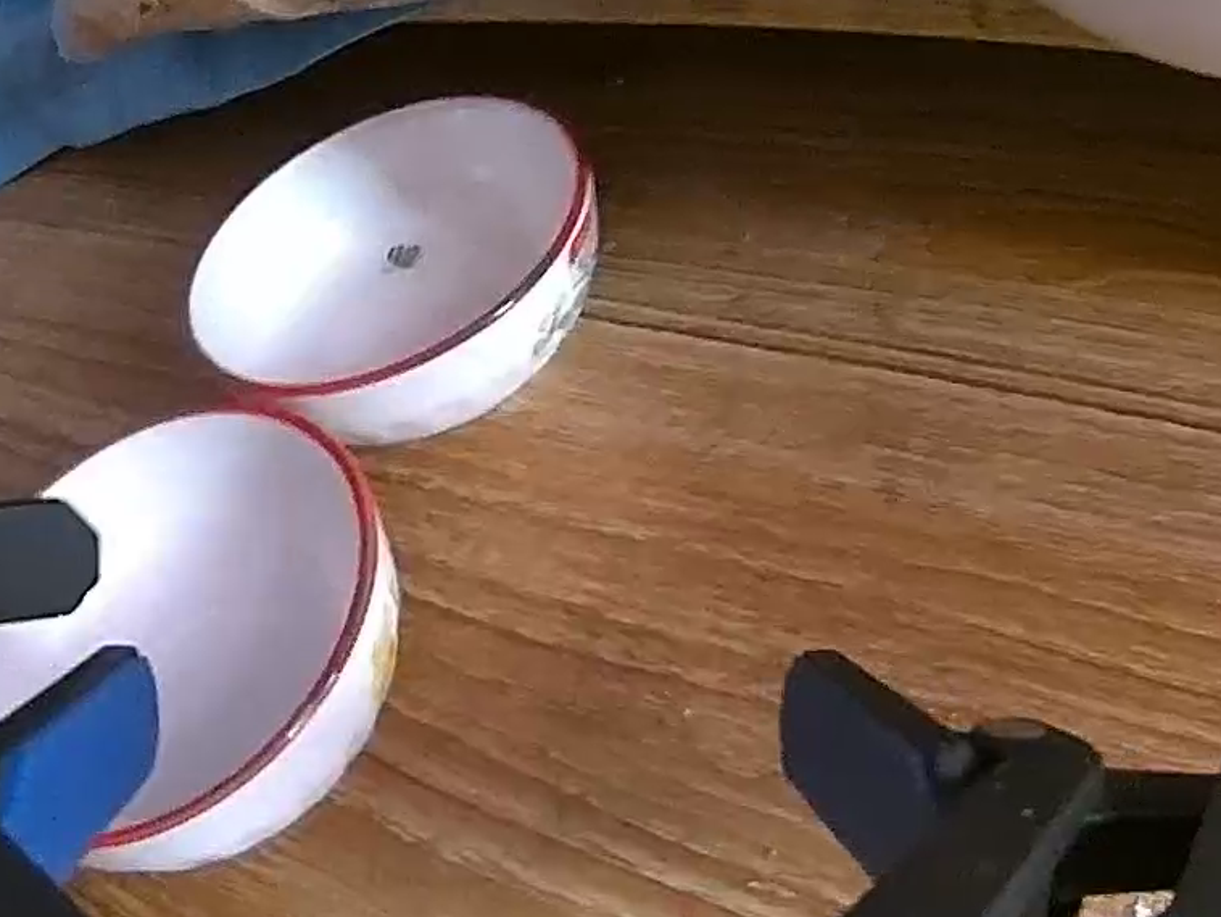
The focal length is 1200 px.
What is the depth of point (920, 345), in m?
0.216
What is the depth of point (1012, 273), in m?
0.218
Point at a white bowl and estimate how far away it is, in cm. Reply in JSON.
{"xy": [390, 287], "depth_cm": 27.7}
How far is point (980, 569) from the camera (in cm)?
18.0
